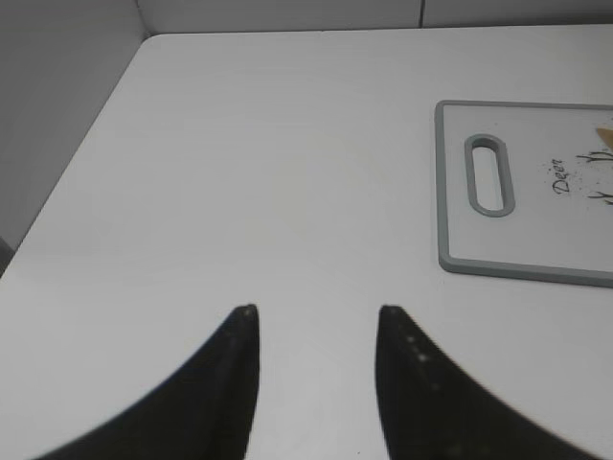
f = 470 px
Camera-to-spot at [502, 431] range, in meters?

0.067 m

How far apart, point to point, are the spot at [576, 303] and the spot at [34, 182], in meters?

0.499 m

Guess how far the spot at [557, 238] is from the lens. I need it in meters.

0.399 m

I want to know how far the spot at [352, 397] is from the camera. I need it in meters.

0.333 m

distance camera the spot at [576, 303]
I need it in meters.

0.367 m

